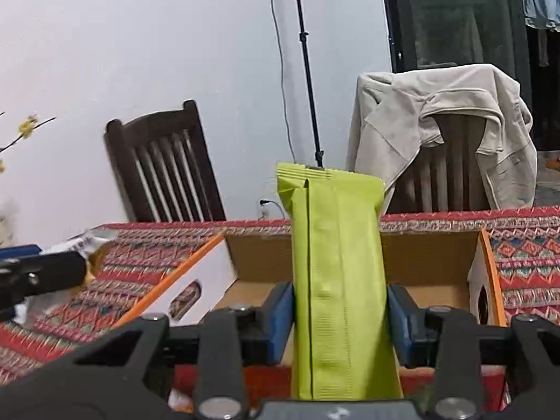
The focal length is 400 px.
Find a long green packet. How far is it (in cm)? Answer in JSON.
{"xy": [343, 350], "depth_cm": 11.4}
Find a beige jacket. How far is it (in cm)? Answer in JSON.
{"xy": [394, 107], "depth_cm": 113.7}
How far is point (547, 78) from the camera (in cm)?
274.5
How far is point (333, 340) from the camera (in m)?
0.12
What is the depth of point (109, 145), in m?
0.87
